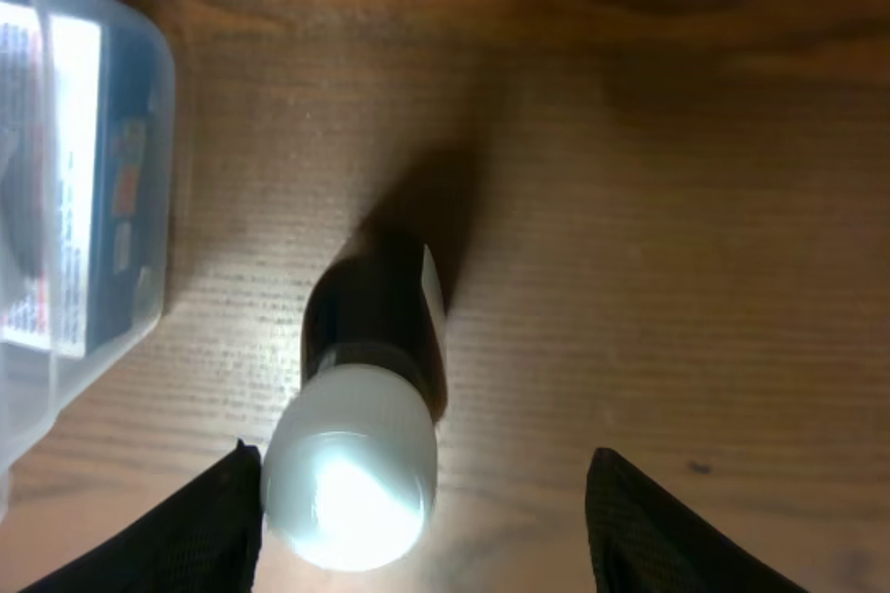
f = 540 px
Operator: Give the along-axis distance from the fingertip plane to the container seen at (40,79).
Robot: 8.1 cm
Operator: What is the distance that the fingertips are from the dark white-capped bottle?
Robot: 1.8 cm
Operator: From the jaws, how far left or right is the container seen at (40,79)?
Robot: 10.4 cm left
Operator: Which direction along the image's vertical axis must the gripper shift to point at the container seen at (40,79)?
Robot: Up
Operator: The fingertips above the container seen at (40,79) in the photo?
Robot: No
